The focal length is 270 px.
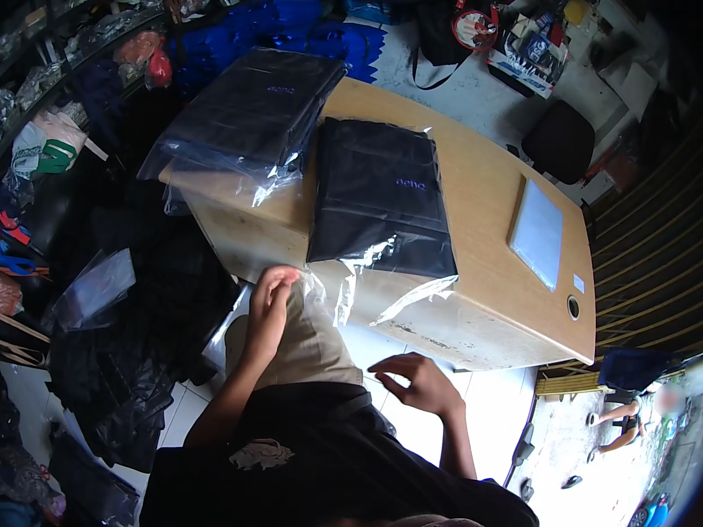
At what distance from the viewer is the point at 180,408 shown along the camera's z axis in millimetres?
902

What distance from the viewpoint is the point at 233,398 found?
322mm

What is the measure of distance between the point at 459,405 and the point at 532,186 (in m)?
0.670

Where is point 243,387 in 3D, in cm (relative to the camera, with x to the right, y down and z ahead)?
(-15.0, 17.4, 33.0)

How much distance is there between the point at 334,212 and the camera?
439 mm

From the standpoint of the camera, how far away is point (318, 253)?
413 mm

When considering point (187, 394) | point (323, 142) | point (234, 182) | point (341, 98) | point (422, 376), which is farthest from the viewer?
point (187, 394)

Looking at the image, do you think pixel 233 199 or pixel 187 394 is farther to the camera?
pixel 187 394

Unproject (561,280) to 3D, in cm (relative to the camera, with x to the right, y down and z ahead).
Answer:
(55.6, 3.5, 55.5)

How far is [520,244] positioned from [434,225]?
264mm

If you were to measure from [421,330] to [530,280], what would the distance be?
0.403 m

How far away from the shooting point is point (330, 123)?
54.1 cm

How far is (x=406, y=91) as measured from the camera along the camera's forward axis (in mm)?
1419

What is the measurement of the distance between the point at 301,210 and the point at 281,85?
29.1 cm

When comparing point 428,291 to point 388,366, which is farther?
point 428,291

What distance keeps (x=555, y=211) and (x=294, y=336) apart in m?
0.831

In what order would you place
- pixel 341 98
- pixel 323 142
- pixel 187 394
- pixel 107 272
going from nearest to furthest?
1. pixel 323 142
2. pixel 341 98
3. pixel 107 272
4. pixel 187 394

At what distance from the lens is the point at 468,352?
2.776 ft

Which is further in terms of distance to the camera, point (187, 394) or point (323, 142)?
point (187, 394)

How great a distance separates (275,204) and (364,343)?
0.883m

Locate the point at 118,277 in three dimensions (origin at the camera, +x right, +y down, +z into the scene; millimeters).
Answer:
(-889, 43, 755)

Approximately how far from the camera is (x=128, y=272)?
30.79 inches

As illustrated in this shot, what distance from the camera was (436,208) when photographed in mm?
496
